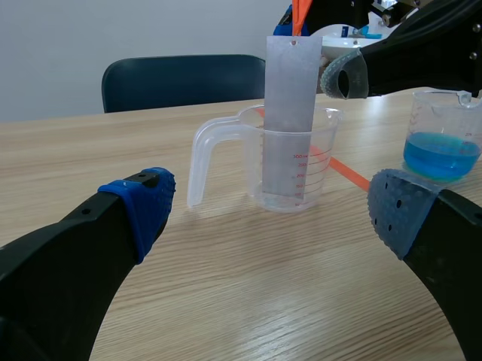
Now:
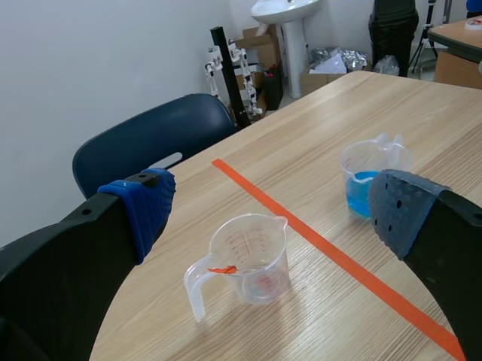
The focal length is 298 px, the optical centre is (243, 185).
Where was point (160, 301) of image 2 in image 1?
hidden
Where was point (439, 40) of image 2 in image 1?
out of view
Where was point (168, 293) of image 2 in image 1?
hidden
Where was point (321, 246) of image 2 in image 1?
[362, 185]
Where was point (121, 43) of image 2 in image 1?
[190, 14]
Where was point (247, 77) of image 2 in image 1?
hidden
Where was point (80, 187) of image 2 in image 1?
[104, 100]
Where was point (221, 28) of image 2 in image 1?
hidden
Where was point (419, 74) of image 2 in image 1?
hidden
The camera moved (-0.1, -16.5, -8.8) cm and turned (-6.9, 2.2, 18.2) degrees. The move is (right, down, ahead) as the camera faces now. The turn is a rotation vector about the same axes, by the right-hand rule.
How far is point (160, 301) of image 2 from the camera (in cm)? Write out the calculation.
Match in image 1: hidden, so can't triangulate
Depth ≈ 41.0 cm
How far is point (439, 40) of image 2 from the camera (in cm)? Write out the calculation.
Match in image 1: out of view, so can't triangulate
Depth ≈ 89.7 cm
